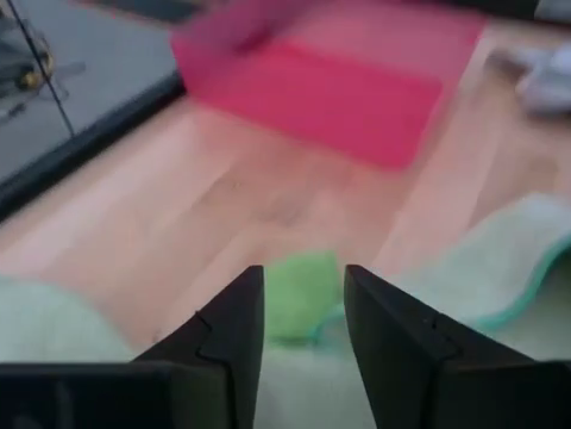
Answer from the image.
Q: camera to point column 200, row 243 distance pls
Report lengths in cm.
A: 27.3
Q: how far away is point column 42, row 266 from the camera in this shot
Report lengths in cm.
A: 25.8
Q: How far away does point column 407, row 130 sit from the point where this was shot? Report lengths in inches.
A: 11.2
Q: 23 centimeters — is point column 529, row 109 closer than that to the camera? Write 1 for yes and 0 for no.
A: 0
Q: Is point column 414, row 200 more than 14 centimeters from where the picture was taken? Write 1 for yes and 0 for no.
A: 1
